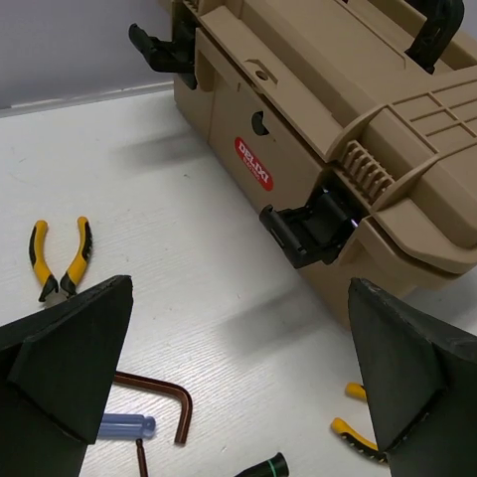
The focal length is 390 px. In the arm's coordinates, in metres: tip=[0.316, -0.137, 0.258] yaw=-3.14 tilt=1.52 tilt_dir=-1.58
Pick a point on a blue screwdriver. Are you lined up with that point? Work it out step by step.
Blue screwdriver: pixel (125, 428)
Spot straight below the gripper: (191, 421)
Error right in the picture ~ -0.053 m
Error up in the picture ~ -0.010 m
Picture right, in the arm's axes = (cos(yaw), sin(yaw)) = (cos(-3.14), sin(-3.14)) = (-1.000, -0.002)
Picture up, in the arm's axes = (-sin(yaw), cos(yaw)) = (0.002, -1.000)
Move = error right * picture right + error up * picture up = -0.053 * (-1.000, -0.002) + (-0.010) * (0.002, -1.000) = (0.053, 0.010) m
Goal = tip + move = (0.316, -0.137) + (0.053, 0.010) = (0.369, -0.127) m
Length of the move = sqrt(0.053**2 + 0.010**2) = 0.054 m
Lined up (within 0.02 m)? 0.054 >= 0.02, so no
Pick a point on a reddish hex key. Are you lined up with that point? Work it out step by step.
Reddish hex key: pixel (165, 389)
Spot straight below the gripper: (191, 421)
Error right in the picture ~ -0.025 m
Error up in the picture ~ 0.025 m
Picture right, in the arm's axes = (cos(yaw), sin(yaw)) = (cos(-3.14), sin(-3.14)) = (-1.000, -0.002)
Picture up, in the arm's axes = (-sin(yaw), cos(yaw)) = (0.002, -1.000)
Move = error right * picture right + error up * picture up = -0.025 * (-1.000, -0.002) + 0.025 * (0.002, -1.000) = (0.025, -0.025) m
Goal = tip + move = (0.316, -0.137) + (0.025, -0.025) = (0.341, -0.162) m
Length of the move = sqrt(0.025**2 + (-0.025)**2) = 0.035 m
Lined up (within 0.02 m)? 0.035 >= 0.02, so no
